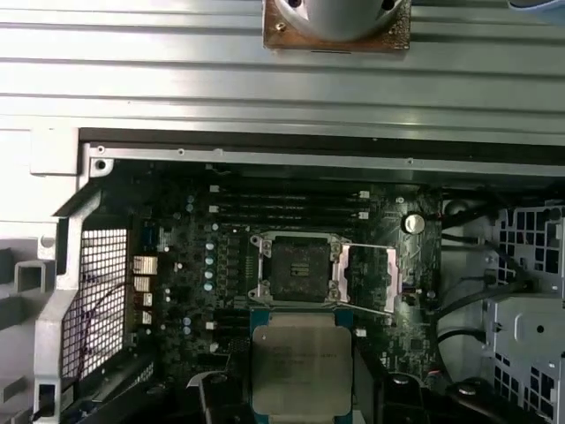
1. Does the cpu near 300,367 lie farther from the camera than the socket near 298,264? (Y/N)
N.
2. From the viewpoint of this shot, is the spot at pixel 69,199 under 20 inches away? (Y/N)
Y.
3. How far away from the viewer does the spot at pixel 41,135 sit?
21.3 centimetres.
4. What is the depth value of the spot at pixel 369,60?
38.1 centimetres.
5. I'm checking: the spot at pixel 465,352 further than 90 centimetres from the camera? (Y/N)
N.
